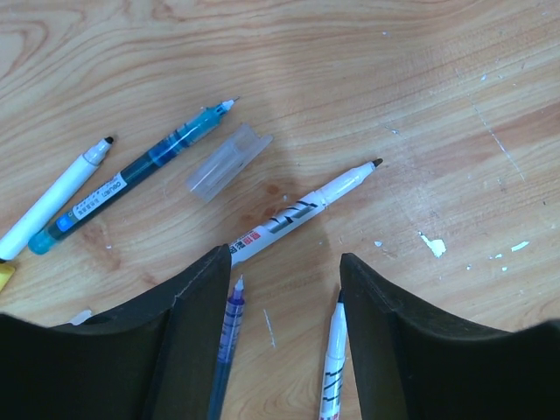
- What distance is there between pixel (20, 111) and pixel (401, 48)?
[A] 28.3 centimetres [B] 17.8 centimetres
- B
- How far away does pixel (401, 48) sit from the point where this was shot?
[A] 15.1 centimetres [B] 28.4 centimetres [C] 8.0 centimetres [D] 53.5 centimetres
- A
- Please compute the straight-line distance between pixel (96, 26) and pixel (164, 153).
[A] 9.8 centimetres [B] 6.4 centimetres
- B
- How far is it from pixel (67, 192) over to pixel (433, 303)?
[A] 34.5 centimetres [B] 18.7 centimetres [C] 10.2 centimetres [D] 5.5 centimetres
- B
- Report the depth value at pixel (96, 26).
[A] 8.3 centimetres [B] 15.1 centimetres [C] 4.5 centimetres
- B
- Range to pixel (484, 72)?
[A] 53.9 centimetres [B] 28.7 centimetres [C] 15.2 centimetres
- C
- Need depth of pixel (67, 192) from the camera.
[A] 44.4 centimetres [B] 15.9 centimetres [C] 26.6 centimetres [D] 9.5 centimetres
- B
